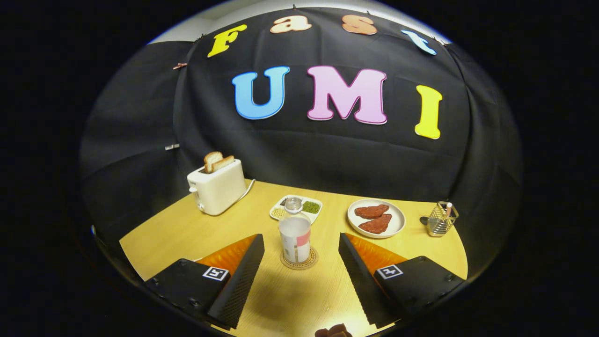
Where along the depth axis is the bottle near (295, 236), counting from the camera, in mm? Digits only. 240
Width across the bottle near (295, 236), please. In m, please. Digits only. 0.052
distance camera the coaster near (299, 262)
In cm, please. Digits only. 29.4
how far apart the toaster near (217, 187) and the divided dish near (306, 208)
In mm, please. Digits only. 319
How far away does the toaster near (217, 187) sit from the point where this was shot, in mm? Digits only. 476
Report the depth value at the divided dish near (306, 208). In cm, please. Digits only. 49.7
